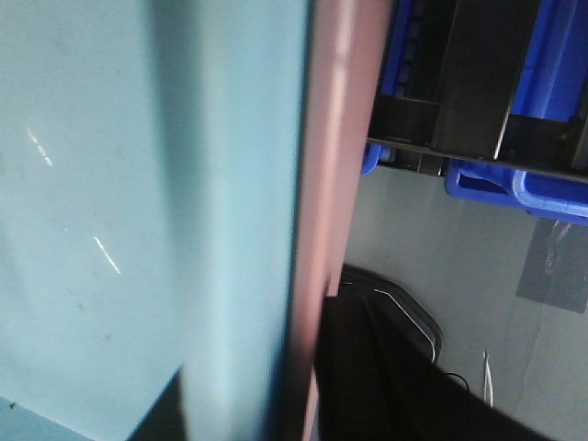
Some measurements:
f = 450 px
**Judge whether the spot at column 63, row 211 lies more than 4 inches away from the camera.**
Yes

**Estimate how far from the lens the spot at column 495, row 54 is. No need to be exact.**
Approximately 24 centimeters

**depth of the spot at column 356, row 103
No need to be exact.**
Approximately 10 centimeters

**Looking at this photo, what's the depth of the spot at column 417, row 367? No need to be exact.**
Approximately 8 centimeters

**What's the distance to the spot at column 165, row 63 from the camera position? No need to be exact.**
Approximately 14 centimeters

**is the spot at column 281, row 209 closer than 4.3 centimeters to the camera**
No

